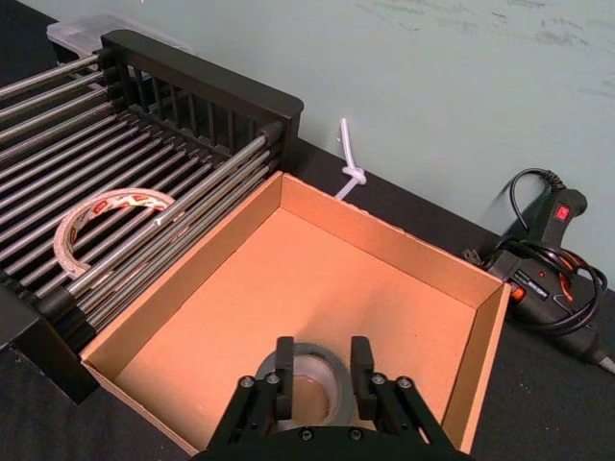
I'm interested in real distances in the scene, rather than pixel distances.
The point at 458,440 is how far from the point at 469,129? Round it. 24 cm
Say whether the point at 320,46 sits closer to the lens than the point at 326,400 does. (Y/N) N
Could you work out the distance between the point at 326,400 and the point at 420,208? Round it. 21 cm
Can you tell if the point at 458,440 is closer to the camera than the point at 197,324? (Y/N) Y
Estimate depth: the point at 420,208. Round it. 37 cm
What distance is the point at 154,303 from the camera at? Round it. 24 cm
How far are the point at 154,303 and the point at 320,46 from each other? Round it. 27 cm
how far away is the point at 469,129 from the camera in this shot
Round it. 32 cm
